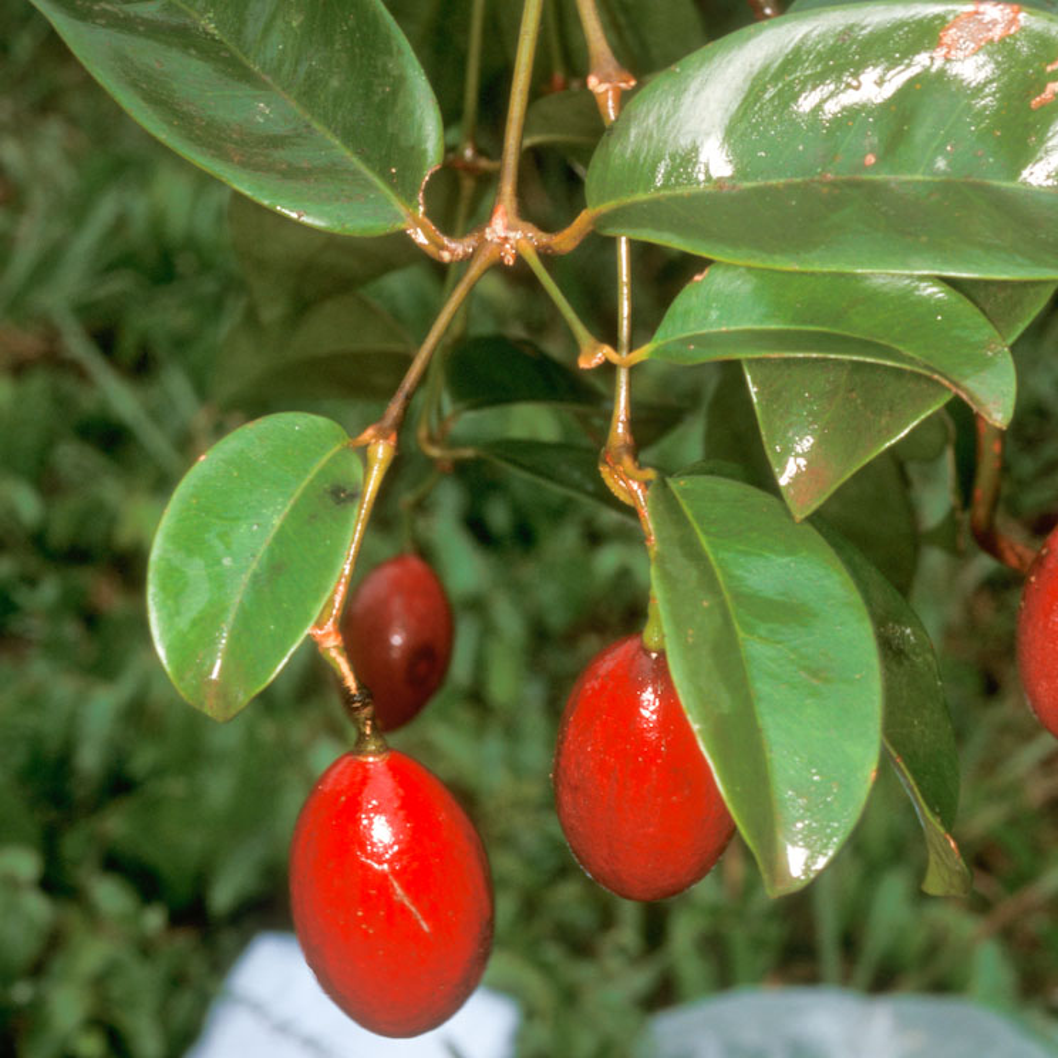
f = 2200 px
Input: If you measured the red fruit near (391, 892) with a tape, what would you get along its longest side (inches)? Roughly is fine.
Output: 1
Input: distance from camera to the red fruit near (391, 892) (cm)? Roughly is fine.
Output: 19
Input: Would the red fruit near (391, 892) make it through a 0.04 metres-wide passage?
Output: yes
